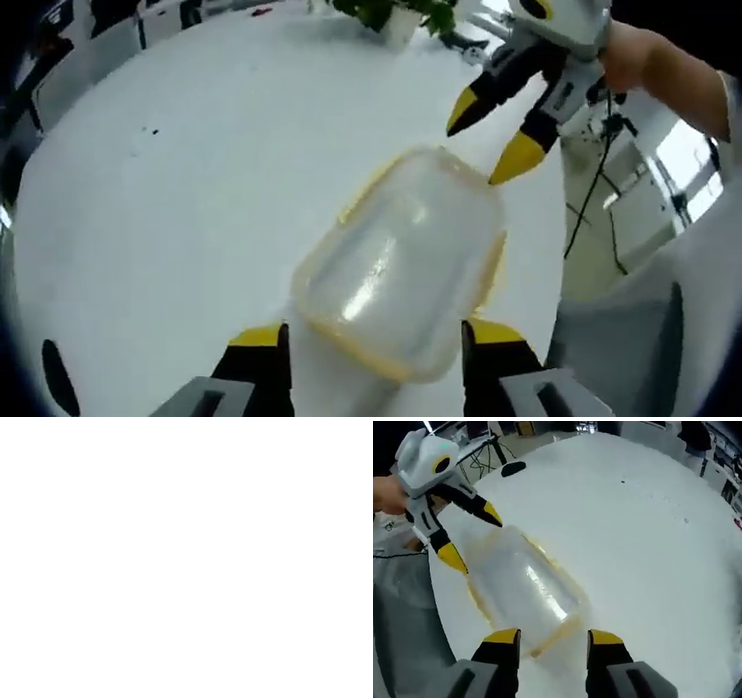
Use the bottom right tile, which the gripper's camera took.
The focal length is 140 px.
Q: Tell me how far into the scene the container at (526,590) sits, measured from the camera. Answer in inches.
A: Roughly 9.3 inches.
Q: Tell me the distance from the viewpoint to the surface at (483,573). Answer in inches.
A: Around 10.4 inches.
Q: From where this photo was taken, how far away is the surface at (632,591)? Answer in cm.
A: 20.8 centimetres.
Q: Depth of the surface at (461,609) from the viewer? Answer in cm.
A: 23.3 centimetres, roughly.
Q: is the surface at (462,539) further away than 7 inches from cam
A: yep
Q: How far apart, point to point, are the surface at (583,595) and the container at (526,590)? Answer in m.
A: approx 0.094 metres
